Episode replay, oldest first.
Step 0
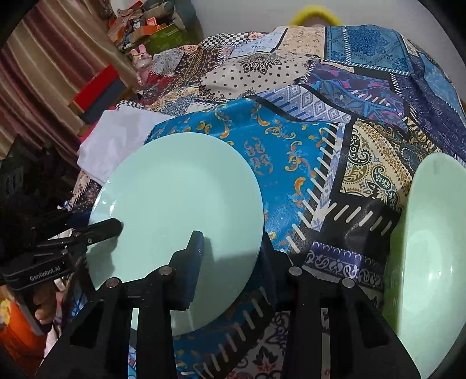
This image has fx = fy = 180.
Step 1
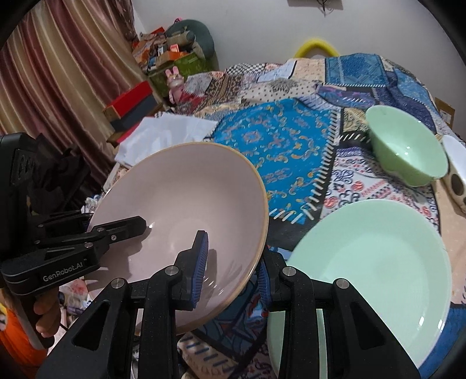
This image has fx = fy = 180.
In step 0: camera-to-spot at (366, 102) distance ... 149 mm
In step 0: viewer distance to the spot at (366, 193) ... 101 mm
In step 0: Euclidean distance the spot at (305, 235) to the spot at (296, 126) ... 102 mm
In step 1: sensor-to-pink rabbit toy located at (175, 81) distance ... 799 mm
